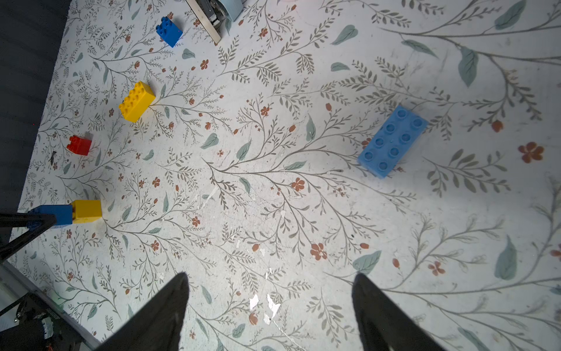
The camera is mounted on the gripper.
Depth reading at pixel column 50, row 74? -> approx. 526 mm
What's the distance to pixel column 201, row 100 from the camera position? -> approx. 317 mm
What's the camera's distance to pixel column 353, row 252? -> approx. 214 mm
